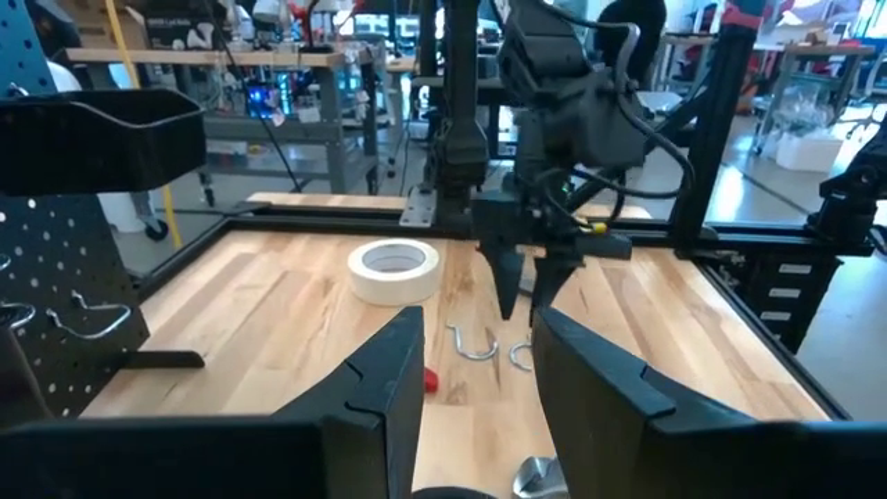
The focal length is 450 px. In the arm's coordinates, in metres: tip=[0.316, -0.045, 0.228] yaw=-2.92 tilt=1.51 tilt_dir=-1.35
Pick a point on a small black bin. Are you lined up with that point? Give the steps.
Small black bin: at (97, 140)
Spot straight below the gripper: below the picture
Gap right in the picture: about -0.215 m
Gap up in the picture: about 0.171 m
Picture right, in the arm's axes = (cos(yaw), sin(yaw)) = (cos(-2.92), sin(-2.92)) = (-0.976, -0.220)
Picture up, in the arm's axes = (-sin(yaw), cos(yaw)) = (0.220, -0.976)
Move = gap right * picture right + gap up * picture up = -0.215 * (-0.976, -0.220) + 0.171 * (0.220, -0.976) = (0.247, -0.120) m
Target = tip + move = (0.316, -0.045) + (0.247, -0.120) = (0.563, -0.165) m
Distance to move = sqrt(0.247^2 + (-0.120)^2) = 0.275 m
Lined up (within 0.02 m)? 0.275 >= 0.02, so no
